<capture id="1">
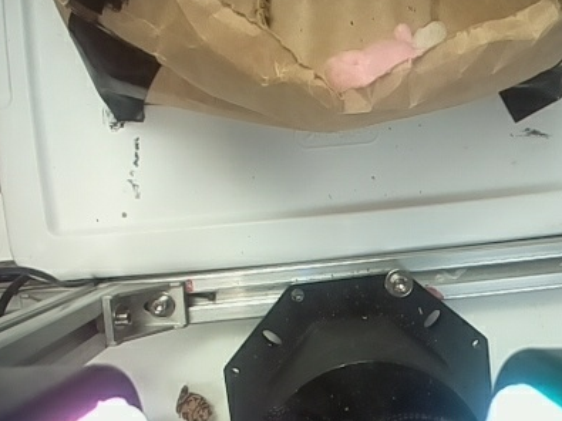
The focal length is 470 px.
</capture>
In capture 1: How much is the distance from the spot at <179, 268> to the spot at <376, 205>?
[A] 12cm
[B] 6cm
A
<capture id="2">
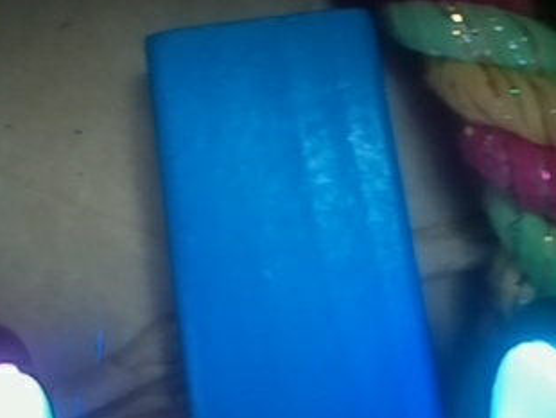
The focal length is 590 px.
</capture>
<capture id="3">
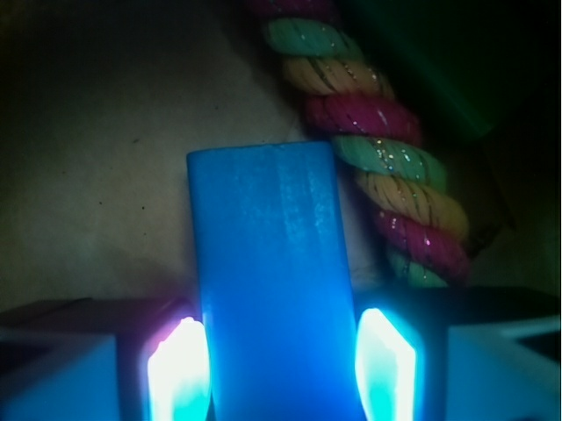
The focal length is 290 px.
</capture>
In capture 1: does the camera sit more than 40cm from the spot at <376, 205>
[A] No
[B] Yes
A
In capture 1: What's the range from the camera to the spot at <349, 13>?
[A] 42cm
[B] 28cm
B
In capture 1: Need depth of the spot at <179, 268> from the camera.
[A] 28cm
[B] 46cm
A
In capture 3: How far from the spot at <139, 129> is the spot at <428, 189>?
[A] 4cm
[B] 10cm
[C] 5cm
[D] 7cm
D
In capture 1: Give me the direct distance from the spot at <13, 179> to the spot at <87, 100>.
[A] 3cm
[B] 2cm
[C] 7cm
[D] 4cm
C
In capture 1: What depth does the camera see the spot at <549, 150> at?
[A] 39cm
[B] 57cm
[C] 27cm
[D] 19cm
C
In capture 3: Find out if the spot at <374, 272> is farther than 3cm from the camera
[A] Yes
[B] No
A
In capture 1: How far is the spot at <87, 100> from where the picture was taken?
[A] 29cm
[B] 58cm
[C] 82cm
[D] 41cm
A
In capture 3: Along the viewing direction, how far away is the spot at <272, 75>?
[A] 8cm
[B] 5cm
A
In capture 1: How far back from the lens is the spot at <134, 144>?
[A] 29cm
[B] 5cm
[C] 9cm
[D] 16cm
A
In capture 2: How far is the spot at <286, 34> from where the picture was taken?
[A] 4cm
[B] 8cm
B
